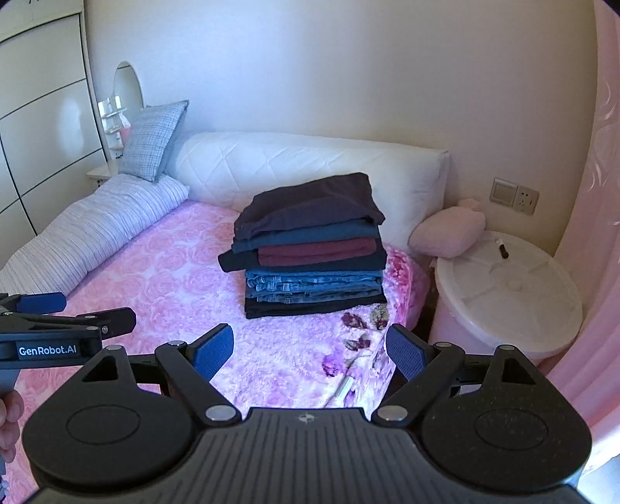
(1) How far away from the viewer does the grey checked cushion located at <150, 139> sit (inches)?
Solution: 42.1 in
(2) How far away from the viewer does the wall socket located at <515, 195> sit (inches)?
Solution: 28.7 in
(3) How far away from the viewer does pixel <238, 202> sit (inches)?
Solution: 41.8 in
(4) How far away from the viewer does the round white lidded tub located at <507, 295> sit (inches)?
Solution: 23.8 in
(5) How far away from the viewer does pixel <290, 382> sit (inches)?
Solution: 20.4 in
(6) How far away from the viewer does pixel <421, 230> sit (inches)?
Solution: 30.2 in
